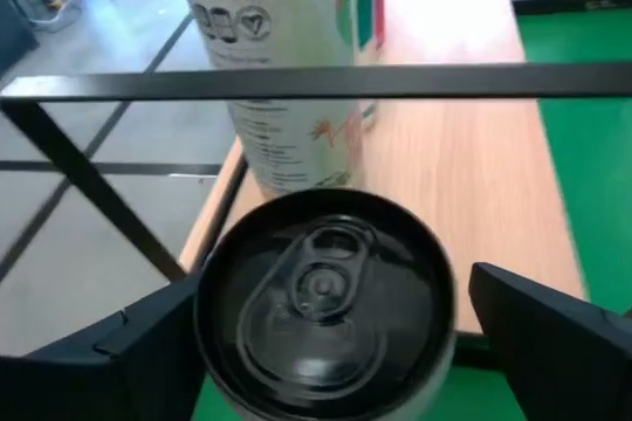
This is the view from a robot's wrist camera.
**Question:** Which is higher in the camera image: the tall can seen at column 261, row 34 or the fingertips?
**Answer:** The tall can seen at column 261, row 34

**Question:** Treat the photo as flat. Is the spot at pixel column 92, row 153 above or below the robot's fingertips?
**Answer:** Above

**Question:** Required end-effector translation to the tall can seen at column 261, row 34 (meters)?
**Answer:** Left: 0.026 m / up: 0.068 m / forward: 0.033 m

